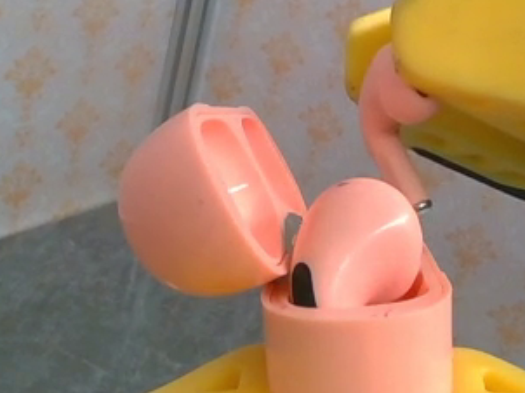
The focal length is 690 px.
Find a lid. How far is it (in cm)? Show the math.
Location: (211, 195)
Edges: (165, 124), (253, 288)
Size in the image = sqrt((253 - 165)^2 + (288 - 124)^2) = 186 px
Physical size: about 1.9 cm
Depth = focal length * physical size / size in the image = 690 * 1.9 / 186 = 7.0 cm
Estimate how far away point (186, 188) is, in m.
0.067
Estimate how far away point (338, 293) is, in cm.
7.0
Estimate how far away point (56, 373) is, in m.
0.530
